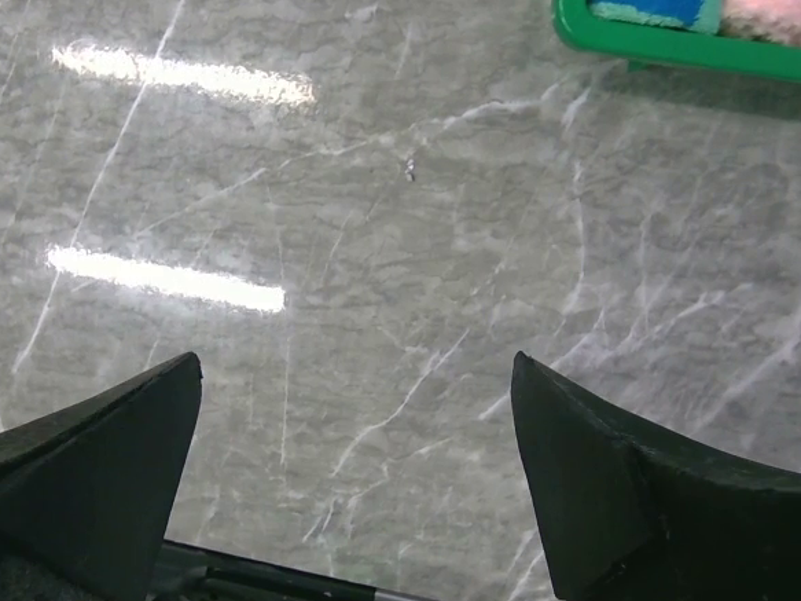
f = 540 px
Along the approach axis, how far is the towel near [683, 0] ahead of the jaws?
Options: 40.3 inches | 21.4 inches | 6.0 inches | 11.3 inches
6.0 inches
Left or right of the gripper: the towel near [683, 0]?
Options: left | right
right
